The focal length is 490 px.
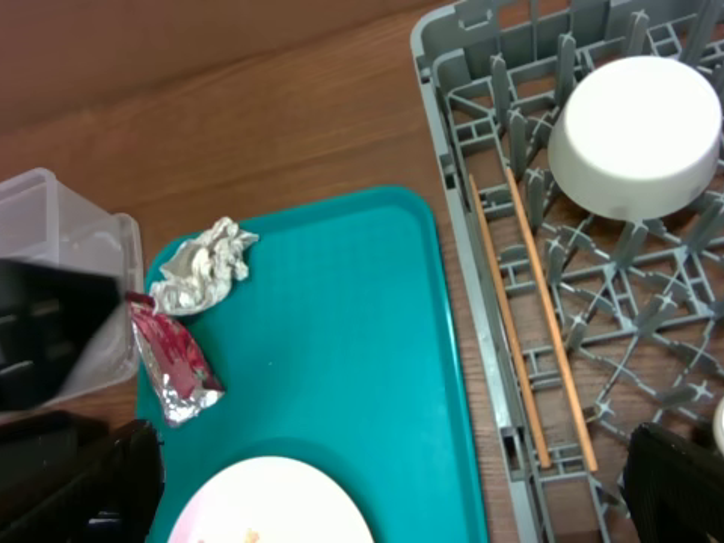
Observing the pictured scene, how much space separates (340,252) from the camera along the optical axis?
46.7cm

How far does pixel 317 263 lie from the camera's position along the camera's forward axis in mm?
471

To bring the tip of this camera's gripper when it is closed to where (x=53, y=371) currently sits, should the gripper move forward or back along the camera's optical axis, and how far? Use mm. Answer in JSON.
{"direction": "forward", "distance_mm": 134}

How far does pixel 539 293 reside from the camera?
373 mm

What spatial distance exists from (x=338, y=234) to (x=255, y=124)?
0.18m

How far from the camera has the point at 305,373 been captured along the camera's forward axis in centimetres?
43.8

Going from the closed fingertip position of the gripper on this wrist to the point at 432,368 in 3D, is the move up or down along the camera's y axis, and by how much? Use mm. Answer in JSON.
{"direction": "down", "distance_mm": 46}

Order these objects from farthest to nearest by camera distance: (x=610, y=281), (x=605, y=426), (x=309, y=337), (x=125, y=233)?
(x=125, y=233) > (x=309, y=337) > (x=610, y=281) > (x=605, y=426)

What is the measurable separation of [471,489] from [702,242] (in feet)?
0.81

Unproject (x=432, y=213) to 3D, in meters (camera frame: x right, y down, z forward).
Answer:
(0.063, -0.051, 0.432)

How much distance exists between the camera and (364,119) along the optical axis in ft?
1.68

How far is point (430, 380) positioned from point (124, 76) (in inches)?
21.04

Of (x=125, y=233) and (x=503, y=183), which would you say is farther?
(x=125, y=233)

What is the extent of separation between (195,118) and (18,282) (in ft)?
1.36

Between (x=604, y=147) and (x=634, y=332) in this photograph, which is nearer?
(x=604, y=147)

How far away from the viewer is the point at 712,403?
0.32 metres

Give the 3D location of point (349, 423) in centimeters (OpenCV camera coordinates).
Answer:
(-1.0, 12.6, 41.0)

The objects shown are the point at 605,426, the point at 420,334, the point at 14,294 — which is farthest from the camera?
the point at 420,334

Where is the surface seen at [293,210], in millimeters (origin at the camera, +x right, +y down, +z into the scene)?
(-67, -60, 486)

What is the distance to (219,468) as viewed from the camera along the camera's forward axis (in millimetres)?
436

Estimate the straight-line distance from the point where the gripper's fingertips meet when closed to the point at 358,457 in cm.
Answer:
32.5

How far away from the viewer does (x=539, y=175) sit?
0.36 m

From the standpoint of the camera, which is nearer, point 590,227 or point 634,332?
point 634,332

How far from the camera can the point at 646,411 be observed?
13.30 inches

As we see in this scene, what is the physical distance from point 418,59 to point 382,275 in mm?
184

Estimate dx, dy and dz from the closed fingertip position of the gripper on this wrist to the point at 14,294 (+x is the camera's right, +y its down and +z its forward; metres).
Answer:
(-0.157, -0.024, 0.127)

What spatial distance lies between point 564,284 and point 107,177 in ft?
1.77
